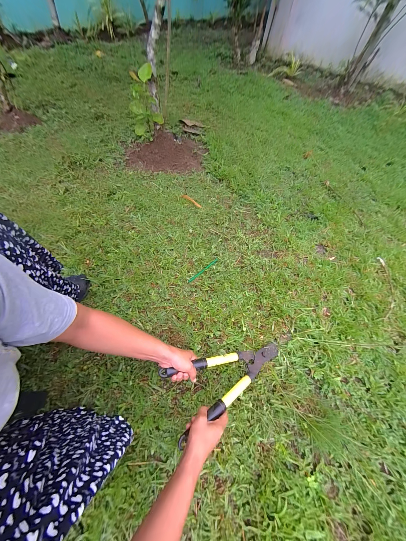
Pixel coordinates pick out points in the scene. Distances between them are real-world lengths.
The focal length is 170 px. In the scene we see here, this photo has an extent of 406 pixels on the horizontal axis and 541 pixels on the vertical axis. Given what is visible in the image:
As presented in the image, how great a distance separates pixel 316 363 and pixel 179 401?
18.68 inches

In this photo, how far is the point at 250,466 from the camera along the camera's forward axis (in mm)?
462

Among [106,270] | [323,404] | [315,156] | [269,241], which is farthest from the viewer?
[315,156]

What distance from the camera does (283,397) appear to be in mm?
527

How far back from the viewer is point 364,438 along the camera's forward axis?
50.6 centimetres

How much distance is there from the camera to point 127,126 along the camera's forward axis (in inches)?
55.70

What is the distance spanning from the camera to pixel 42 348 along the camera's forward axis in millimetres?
545

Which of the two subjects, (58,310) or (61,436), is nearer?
(58,310)

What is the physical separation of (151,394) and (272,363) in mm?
400

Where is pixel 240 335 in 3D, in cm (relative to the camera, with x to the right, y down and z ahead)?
(13.9, 23.7, 63.6)

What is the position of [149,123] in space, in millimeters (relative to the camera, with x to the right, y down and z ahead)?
(-350, -966, 1141)

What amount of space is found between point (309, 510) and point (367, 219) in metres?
1.275

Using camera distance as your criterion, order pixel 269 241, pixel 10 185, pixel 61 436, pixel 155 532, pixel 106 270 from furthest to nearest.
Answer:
pixel 10 185 → pixel 269 241 → pixel 106 270 → pixel 61 436 → pixel 155 532

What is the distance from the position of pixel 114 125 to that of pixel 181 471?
2.059 m

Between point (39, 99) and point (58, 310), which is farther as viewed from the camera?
point (39, 99)

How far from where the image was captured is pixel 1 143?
1252 mm

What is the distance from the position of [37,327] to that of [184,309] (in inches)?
17.83

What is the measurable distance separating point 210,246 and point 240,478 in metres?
0.764

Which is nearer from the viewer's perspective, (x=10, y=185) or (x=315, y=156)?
(x=10, y=185)

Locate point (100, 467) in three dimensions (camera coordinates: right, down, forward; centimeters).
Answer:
(-17.9, 34.5, 30.5)

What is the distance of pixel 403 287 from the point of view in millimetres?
777

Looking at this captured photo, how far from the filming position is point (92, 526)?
0.382 meters

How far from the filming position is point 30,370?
0.514m
